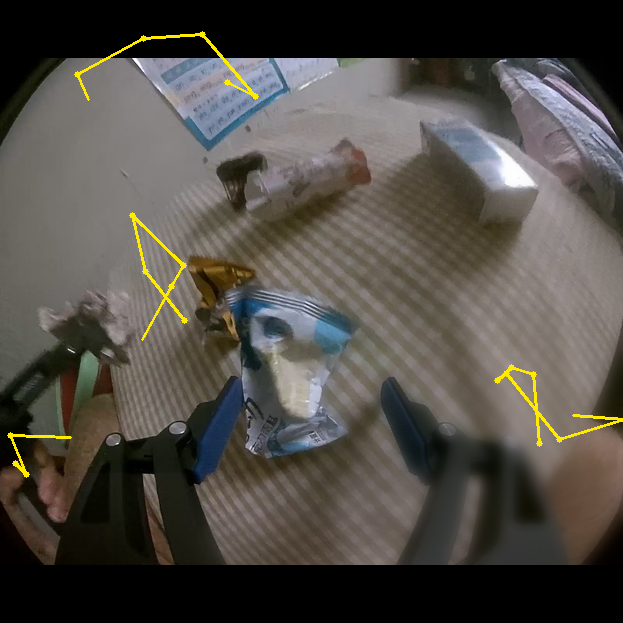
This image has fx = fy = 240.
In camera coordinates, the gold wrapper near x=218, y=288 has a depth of 0.152m.
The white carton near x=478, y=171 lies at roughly 0.107m from the camera.
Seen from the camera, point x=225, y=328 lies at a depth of 0.149m.
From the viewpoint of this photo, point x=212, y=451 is 0.072m away.
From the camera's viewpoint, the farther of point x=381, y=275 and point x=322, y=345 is point x=381, y=275.
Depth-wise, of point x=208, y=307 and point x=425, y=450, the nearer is point x=425, y=450.
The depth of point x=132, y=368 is 0.195m.
